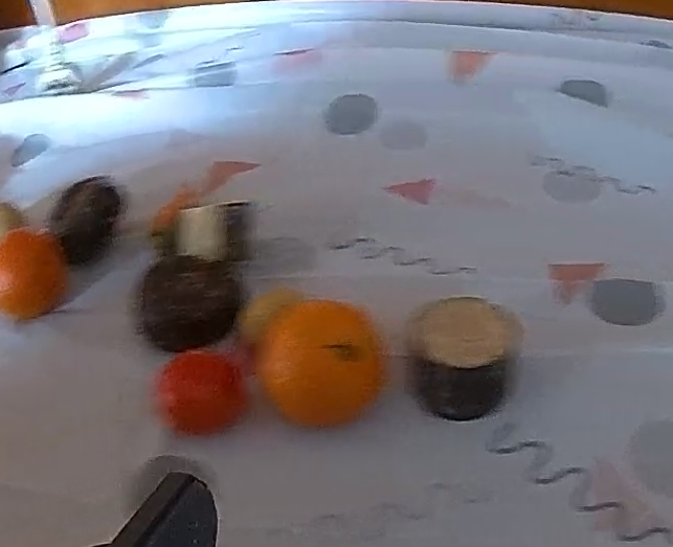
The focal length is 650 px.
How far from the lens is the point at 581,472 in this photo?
0.605ft

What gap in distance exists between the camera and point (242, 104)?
38.5 cm

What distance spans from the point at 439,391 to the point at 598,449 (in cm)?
5.5

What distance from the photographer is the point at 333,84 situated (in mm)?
379

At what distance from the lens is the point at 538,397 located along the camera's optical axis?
20.9 centimetres

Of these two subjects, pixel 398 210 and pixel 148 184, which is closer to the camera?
pixel 398 210

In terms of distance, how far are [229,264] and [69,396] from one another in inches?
3.38

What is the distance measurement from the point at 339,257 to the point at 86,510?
0.492 ft

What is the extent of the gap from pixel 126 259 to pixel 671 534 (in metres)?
0.252

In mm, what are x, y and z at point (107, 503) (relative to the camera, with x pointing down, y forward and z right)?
(74, 195, -79)

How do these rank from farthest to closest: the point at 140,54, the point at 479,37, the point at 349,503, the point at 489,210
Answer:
the point at 140,54 → the point at 479,37 → the point at 489,210 → the point at 349,503

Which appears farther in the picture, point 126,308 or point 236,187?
point 236,187

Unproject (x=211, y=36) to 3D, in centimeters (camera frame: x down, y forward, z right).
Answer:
(-18.7, 48.8, -10.6)

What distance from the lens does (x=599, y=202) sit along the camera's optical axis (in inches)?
11.49

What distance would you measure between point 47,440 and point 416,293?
15.6 cm

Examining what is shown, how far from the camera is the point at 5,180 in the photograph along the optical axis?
0.370 meters

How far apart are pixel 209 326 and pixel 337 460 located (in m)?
0.073

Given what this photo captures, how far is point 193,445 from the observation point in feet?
0.692

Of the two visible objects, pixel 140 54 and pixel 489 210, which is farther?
pixel 140 54

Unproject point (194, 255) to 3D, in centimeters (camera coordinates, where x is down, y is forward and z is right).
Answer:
(-0.7, 26.4, -5.9)

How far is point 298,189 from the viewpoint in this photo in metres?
0.325

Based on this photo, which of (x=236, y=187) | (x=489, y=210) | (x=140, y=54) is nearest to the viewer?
(x=489, y=210)

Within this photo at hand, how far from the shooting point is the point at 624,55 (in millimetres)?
393
